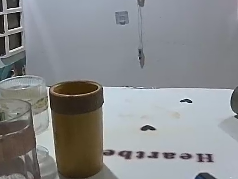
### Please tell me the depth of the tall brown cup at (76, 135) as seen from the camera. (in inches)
16.5 inches

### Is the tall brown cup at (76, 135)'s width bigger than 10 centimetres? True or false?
False

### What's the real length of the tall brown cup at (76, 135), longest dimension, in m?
0.136 metres

